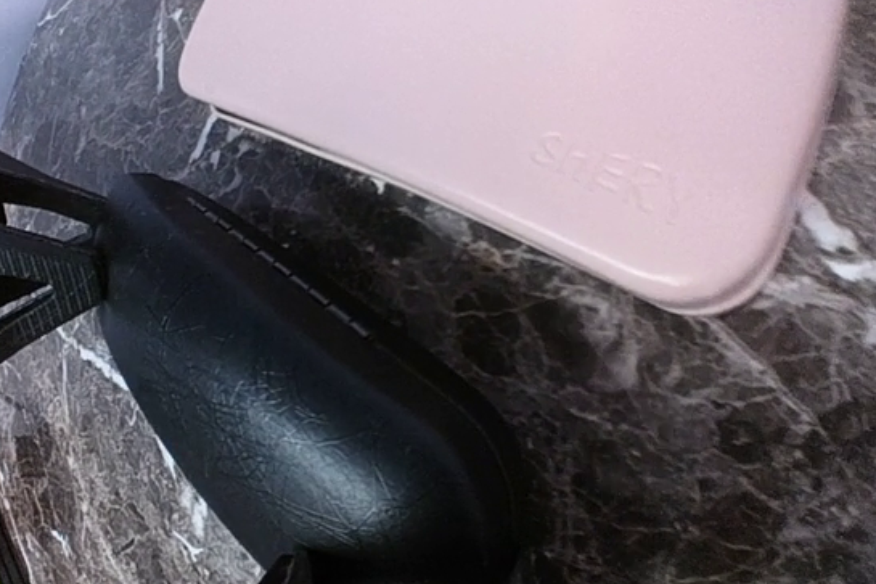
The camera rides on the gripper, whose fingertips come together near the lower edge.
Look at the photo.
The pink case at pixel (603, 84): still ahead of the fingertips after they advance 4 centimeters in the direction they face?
No

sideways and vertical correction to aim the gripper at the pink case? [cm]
Translate 3 centimeters right and 8 centimeters up.

